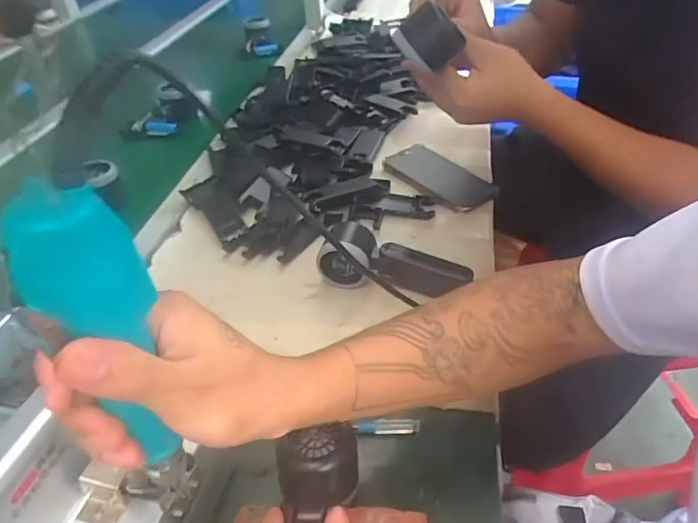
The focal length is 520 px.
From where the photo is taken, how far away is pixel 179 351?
10.46 inches

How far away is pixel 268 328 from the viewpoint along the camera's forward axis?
1.891 ft

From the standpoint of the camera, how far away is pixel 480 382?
1.211 ft

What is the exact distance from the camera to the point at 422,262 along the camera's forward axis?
555mm

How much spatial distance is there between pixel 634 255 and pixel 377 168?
475mm

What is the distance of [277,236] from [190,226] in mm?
119

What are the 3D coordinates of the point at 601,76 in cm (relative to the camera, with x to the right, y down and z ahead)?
(44.3, -32.5, 88.9)

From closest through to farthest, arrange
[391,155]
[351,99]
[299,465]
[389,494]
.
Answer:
1. [299,465]
2. [389,494]
3. [391,155]
4. [351,99]

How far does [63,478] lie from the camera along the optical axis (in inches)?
13.11

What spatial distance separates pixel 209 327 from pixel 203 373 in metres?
0.03

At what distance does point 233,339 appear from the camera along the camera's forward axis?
281 millimetres

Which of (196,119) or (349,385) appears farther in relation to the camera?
(196,119)

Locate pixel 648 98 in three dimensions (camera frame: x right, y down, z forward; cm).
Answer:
(54.5, -29.7, 91.7)

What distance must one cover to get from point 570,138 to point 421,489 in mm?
430

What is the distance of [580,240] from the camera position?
2.525ft

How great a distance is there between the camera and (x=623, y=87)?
0.91 metres

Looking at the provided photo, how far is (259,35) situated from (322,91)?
41.8cm

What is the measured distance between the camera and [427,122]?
878 mm

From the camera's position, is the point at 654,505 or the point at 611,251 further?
the point at 654,505

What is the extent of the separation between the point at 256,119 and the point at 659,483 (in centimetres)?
100.1

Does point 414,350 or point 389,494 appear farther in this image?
point 389,494

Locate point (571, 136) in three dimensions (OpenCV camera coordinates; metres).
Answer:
(0.263, -0.148, 0.598)

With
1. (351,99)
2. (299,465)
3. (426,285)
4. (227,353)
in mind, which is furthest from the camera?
(351,99)
